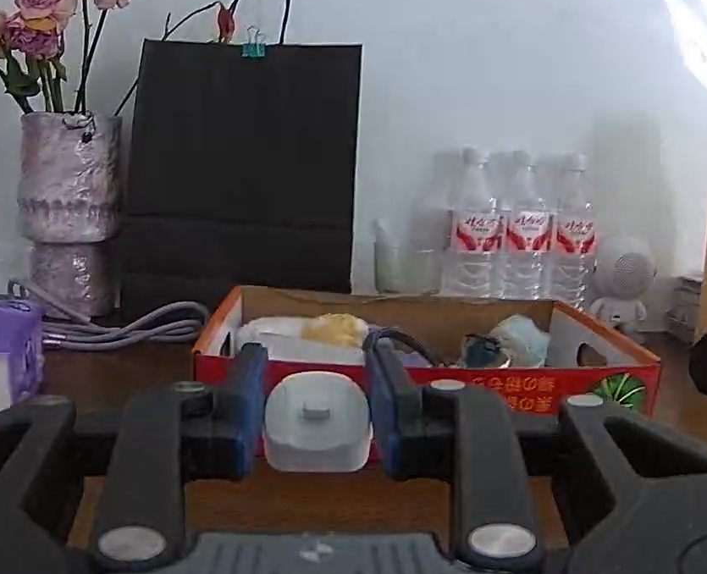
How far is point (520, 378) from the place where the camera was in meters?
0.405

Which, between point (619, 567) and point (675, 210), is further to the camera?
point (675, 210)

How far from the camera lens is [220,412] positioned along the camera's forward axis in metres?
0.104

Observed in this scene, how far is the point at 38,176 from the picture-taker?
0.635 meters

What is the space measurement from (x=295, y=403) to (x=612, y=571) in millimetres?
85

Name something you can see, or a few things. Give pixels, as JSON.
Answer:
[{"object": "open red-and-orange cardboard box", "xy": [431, 382]}]

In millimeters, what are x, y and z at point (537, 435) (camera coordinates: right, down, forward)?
(30, 25, 98)

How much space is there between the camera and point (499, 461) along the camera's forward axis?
0.082 meters

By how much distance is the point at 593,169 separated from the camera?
76.3 centimetres

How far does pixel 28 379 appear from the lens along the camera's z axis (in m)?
0.416

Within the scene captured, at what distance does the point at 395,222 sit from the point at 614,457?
0.700 m

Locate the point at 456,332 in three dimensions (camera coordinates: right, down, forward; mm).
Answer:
(102, 46, 625)

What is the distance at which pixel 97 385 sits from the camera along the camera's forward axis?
1.628 feet

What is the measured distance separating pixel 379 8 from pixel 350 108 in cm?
18.1

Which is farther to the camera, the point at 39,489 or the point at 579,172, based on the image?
the point at 579,172

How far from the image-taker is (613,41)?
732mm

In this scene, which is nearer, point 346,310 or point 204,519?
point 204,519

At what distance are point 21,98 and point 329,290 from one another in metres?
0.410
